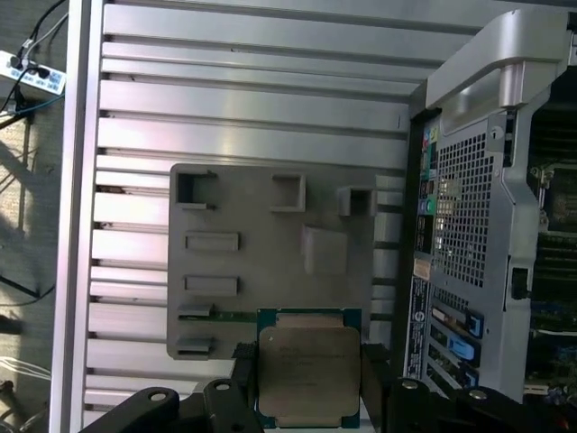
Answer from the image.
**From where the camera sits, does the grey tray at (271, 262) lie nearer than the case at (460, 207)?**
No.

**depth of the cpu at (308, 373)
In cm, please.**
Along the camera's viewing axis, the cpu at (308, 373) is 14.3 cm out.

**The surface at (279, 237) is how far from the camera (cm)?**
The distance between the lens and the surface at (279, 237) is 37.8 cm.

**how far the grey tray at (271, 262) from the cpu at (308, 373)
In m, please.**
A straight line from the grey tray at (271, 262) to the cpu at (308, 373) would be 0.237 m long.

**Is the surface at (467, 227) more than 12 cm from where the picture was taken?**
Yes.

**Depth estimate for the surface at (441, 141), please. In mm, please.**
The z-distance from the camera to the surface at (441, 141) is 326 mm.

